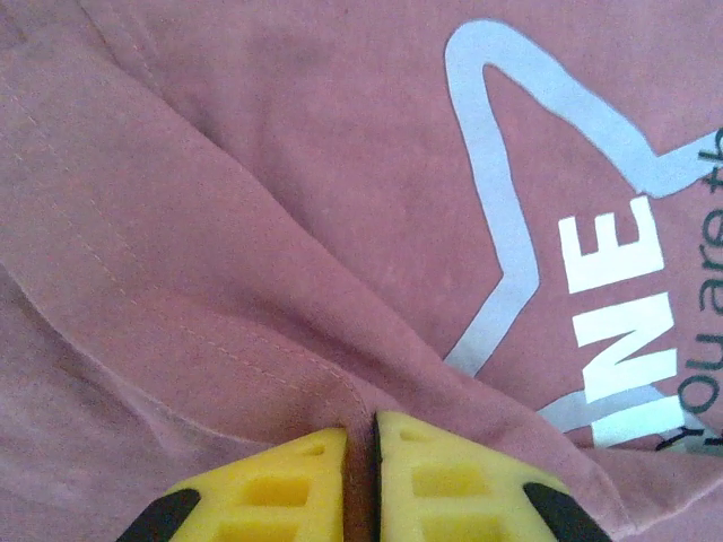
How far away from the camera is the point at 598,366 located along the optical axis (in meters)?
0.139

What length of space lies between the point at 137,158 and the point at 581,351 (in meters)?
0.137

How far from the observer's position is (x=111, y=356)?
10.4 cm

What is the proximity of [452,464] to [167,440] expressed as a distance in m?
0.076

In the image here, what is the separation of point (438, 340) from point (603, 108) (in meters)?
0.085

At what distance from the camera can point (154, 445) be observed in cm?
11.3

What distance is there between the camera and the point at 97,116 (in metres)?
0.104

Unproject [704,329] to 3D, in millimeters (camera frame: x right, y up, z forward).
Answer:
(113, -19, 143)

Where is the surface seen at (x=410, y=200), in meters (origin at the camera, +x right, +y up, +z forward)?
(0.015, 0.020, 0.125)

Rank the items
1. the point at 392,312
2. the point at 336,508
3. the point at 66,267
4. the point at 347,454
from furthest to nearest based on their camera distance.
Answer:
1. the point at 392,312
2. the point at 66,267
3. the point at 347,454
4. the point at 336,508

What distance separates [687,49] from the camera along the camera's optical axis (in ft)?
0.443

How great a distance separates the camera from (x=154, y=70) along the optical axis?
11.0 cm

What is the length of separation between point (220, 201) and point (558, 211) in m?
0.097

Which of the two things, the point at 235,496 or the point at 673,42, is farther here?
the point at 673,42

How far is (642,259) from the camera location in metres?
0.137

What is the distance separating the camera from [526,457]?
0.401 ft

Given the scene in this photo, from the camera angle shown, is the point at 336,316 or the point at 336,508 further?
the point at 336,316

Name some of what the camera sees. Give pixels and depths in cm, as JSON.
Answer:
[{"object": "maroon tee", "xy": [227, 226], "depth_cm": 11.0}]
